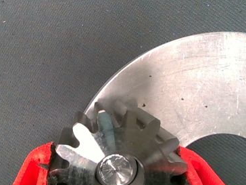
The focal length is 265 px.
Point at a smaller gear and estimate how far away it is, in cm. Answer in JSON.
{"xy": [117, 183], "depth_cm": 7.8}
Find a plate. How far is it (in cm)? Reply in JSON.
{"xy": [205, 79], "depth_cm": 10.9}
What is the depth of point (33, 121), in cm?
12.1
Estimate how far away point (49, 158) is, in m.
0.086
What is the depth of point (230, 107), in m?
0.112
